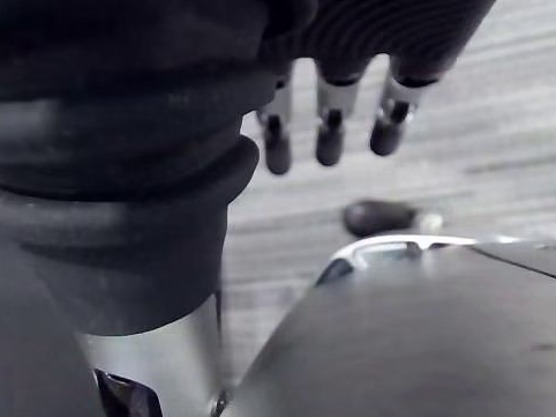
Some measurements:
- shallower of the point at <83, 318> and the point at <313, 266>: the point at <83, 318>
- distance from camera to the point at <193, 362>: 8.3 cm
- larger camera distance the point at <254, 387> or the point at <246, 49>: the point at <254, 387>
- additional distance the point at <291, 190> beyond the point at <253, 392>: 51.2 cm
- Euclidean the point at <254, 387>–the point at <83, 318>: 4.9 cm
